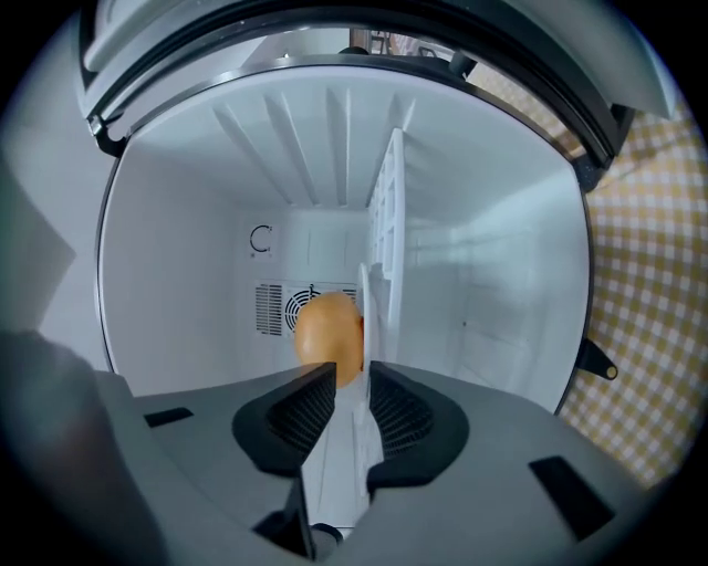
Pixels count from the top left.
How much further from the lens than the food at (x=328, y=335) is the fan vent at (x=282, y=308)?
About 14.3 cm

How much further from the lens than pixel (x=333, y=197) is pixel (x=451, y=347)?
About 3.9 cm

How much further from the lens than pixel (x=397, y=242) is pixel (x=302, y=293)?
About 16.8 cm

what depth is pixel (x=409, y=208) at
About 23.8 cm

